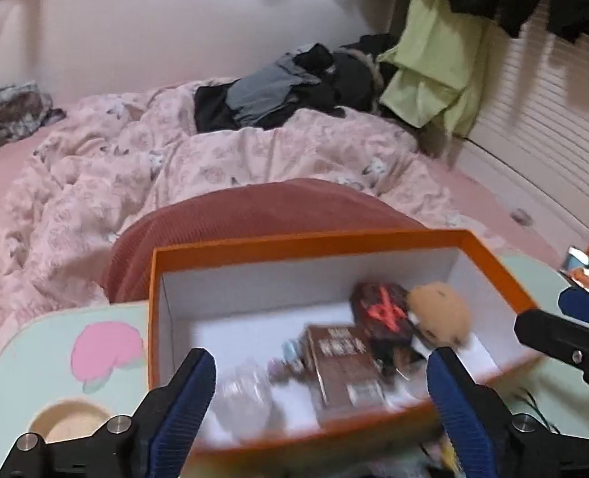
What's the camera's distance to pixel column 332, row 477, in cm? No need to be exact. Don't use digits.
Sixteen centimetres
So how much further back is pixel column 404, row 79 than pixel column 170, row 151, then, in cm? No need to be exact. Don't use digits.
Forty centimetres
the depth at pixel column 502, row 183, in cm? No need to be exact. Don't use digits.
Ninety-one centimetres
Which is further off, pixel column 174, row 44 or pixel column 549, row 414?
Pixel column 174, row 44
What's the distance to pixel column 244, row 74 from the camera position, in cm? No need to be exact. Don't use digits.
One hundred twenty-four centimetres
Length of the straight line joining pixel column 549, row 414 and pixel column 170, row 151, in cm? No need to be exact. Don't use digits.
Seventy centimetres
